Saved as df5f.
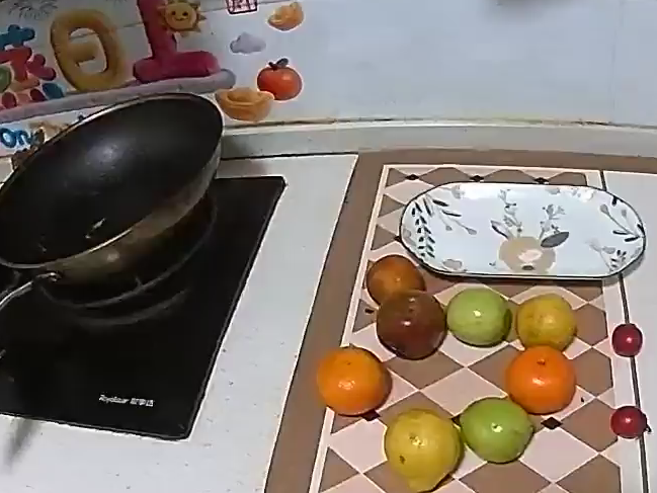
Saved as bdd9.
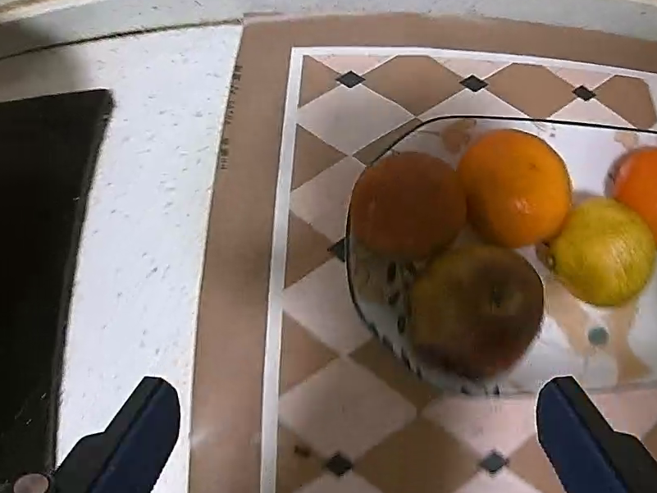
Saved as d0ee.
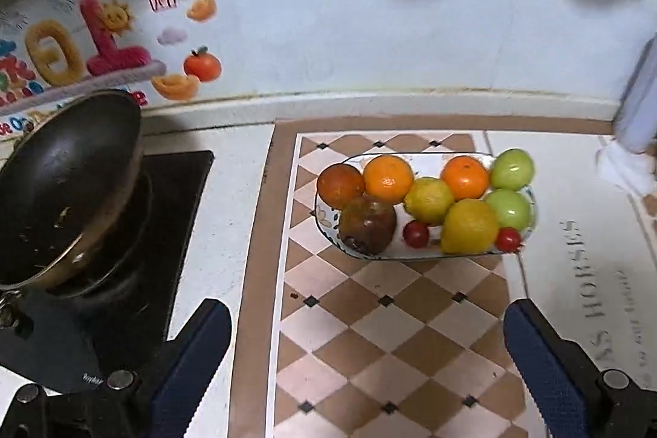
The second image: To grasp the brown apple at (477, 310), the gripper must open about 0.062 m.
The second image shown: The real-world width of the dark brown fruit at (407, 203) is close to 0.056 m.
